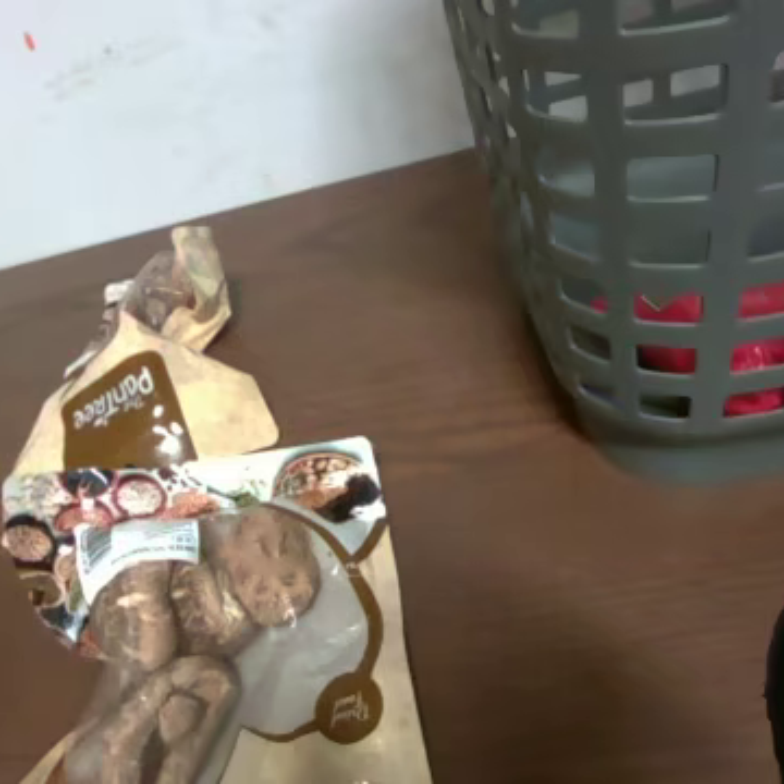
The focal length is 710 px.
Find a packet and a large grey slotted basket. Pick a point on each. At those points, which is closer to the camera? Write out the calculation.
Packet: pixel (216, 584), depth ≈ 25.7 cm
Large grey slotted basket: pixel (735, 144), depth ≈ 17.3 cm
Comparison: 17.3 < 25.7
Closer to the camera: large grey slotted basket
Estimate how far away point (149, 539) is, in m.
0.258
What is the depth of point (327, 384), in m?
0.398
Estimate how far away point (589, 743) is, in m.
0.223
